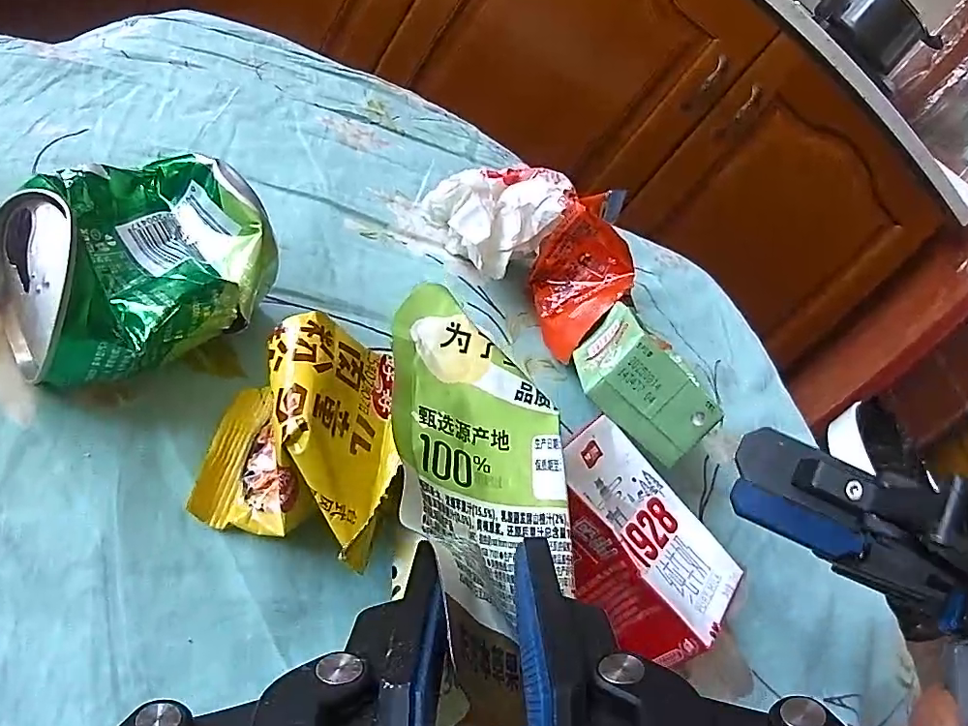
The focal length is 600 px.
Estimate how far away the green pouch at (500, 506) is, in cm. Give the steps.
True size ≈ 3.5 cm
Edges: (401, 516), (566, 500)
Apparent size = √((566 - 401)² + (516 - 500)²) = 166 px
Distance = focal length · true size / apparent size = 600 · 3.5 / 166 = 12.7 cm
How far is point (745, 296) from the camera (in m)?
0.966
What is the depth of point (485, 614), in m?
0.117
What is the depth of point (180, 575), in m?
0.130
